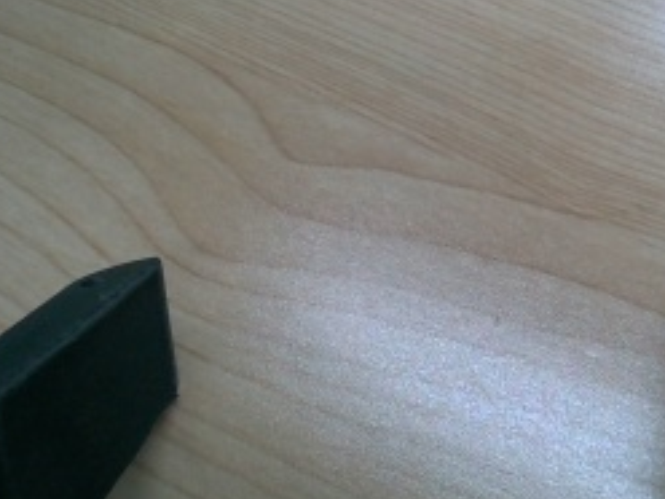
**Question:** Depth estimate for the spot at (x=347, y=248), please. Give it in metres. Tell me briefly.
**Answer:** Close to 0.110 m.

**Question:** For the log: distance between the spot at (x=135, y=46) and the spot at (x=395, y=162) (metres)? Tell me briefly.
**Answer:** Close to 0.067 m.

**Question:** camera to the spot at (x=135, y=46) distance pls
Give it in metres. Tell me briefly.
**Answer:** Around 0.137 m.

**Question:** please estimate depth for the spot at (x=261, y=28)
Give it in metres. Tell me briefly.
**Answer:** Depth: 0.136 m.

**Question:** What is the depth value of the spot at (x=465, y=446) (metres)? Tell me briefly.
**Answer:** Close to 0.093 m.

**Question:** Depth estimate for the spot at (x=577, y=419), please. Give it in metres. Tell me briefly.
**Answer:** Estimated at 0.093 m.

